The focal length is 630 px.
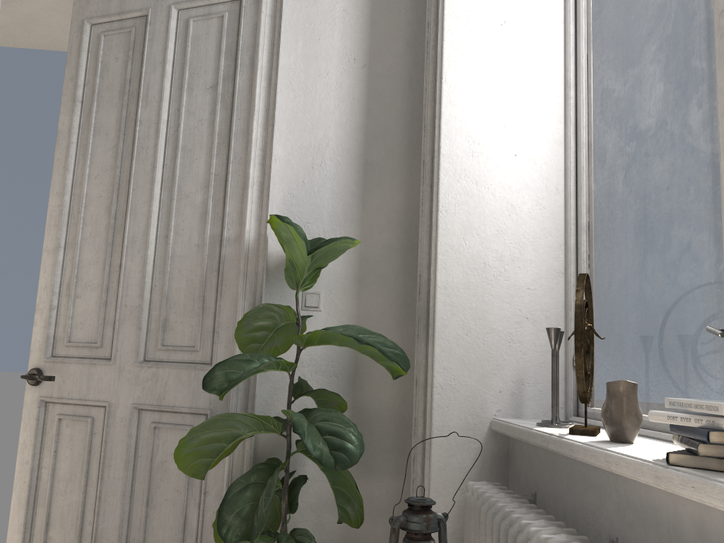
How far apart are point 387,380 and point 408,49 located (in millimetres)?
1402

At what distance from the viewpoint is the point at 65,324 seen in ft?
9.11

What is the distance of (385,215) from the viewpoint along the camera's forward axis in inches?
101

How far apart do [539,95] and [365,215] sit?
0.80 metres

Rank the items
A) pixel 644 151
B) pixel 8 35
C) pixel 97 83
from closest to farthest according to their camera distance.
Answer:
pixel 644 151 < pixel 97 83 < pixel 8 35

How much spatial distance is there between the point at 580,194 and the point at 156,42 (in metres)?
1.97

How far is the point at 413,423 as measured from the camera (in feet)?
7.22

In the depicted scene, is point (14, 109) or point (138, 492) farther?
point (14, 109)

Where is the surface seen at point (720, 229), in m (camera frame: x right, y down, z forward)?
(0.82, -0.11, 1.44)

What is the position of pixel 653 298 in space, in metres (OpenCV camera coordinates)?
(0.79, 0.06, 1.71)

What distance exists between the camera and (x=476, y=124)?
2.27m

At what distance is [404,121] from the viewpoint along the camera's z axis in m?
2.64

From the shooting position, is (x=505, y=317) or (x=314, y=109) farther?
(x=314, y=109)

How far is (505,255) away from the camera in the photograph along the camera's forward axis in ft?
7.23

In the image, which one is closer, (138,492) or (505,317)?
(505,317)

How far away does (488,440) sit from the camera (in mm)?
2107

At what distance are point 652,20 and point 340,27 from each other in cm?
132

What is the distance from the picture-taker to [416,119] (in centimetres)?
264

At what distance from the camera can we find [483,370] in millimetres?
2139

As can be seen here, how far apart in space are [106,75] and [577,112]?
2112 millimetres

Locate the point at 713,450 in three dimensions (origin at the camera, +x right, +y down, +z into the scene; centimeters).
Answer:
(57, 28, 102)

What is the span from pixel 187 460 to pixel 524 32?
6.47 feet

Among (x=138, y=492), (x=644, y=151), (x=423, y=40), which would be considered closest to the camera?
(x=644, y=151)
